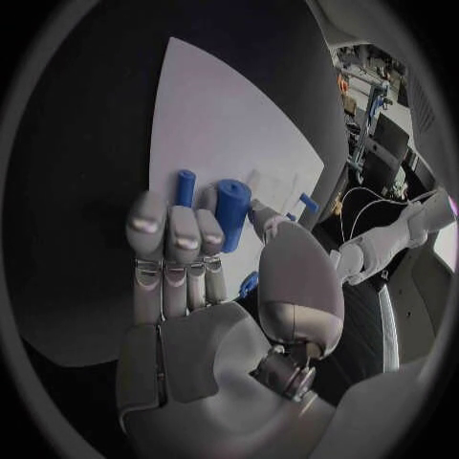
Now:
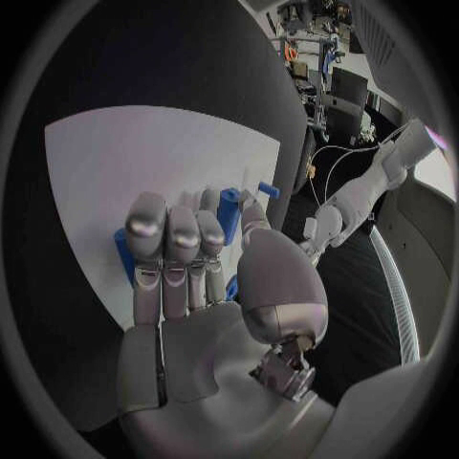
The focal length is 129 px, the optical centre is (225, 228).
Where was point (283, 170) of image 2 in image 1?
[319, 192]
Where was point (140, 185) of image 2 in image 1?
[224, 139]
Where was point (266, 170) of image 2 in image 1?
[309, 184]
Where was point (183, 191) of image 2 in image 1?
[251, 165]
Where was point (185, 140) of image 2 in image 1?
[265, 123]
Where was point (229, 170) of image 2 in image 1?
[286, 168]
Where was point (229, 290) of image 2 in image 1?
[247, 283]
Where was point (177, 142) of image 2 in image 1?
[260, 121]
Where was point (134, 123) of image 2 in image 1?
[237, 86]
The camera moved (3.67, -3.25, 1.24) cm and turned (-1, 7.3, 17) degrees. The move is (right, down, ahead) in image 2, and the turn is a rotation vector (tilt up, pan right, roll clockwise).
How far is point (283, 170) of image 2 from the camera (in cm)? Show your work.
In image 1: (319, 192)
Lens distortion: too large to triangulate
Depth by eye ~ 38.0 cm
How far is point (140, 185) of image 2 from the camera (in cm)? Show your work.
In image 1: (224, 139)
Lens distortion: too large to triangulate
Depth by eye ~ 8.9 cm
